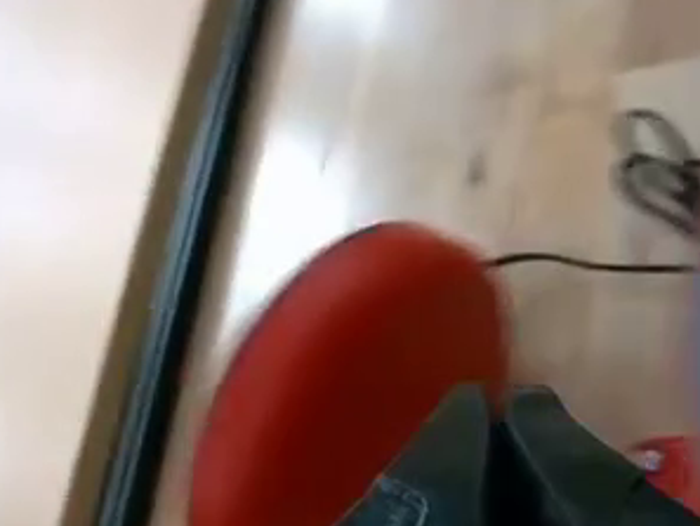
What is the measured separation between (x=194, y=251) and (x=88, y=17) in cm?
46.6

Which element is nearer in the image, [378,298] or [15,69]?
[378,298]

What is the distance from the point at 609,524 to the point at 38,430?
663mm

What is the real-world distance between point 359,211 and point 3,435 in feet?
1.433

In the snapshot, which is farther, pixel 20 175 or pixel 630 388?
pixel 20 175

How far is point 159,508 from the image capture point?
1.578 ft

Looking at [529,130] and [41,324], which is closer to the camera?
[529,130]

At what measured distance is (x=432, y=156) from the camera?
413 millimetres

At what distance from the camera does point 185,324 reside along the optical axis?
51.7 cm

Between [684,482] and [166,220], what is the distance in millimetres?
481

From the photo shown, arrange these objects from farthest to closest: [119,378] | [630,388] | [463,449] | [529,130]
[119,378] > [529,130] > [630,388] > [463,449]

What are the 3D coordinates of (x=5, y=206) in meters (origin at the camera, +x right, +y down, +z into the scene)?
(-0.365, -0.060, 0.856)

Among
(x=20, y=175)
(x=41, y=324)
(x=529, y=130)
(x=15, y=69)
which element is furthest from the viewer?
(x=15, y=69)

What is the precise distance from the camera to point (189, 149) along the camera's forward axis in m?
0.642

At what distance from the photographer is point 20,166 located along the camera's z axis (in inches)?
34.14

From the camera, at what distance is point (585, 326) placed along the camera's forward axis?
1.038 feet

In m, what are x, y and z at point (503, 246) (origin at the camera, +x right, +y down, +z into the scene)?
(0.074, -0.008, 0.361)

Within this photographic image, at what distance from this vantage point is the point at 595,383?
12.03 inches

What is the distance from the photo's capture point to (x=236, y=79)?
1.827ft

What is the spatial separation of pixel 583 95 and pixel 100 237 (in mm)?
465

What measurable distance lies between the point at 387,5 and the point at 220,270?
201 millimetres

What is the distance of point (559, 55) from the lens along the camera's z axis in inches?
14.77

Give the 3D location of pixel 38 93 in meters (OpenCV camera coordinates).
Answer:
(-0.347, -0.190, 0.900)
